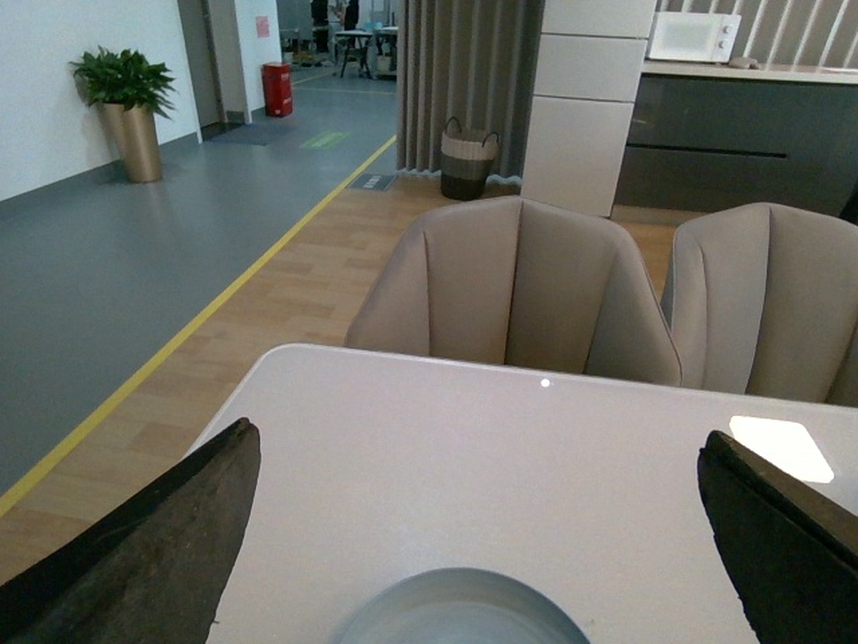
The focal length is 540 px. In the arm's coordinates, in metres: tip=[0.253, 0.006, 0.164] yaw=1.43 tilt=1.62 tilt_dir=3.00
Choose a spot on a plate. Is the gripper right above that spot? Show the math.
Plate: pixel (448, 604)
Going straight down, the gripper lands: below the image
Error right in the image ~ 0.020 m
Error up in the image ~ 0.202 m
Image right, in the arm's axes = (cos(yaw), sin(yaw)) = (cos(1.43), sin(1.43)) = (0.140, 0.990)
Image up, in the arm's axes = (-sin(yaw), cos(yaw)) = (-0.990, 0.140)
Move = error right * image right + error up * image up = 0.020 * (0.140, 0.990) + 0.202 * (-0.990, 0.140) = (-0.197, 0.048) m
Goal = tip + move = (0.253, 0.006) + (-0.197, 0.048) = (0.056, 0.054) m
Length of the move = sqrt((-0.197)**2 + 0.048**2) = 0.203 m
Lined up (within 0.02 m)? 0.203 >= 0.02, so no
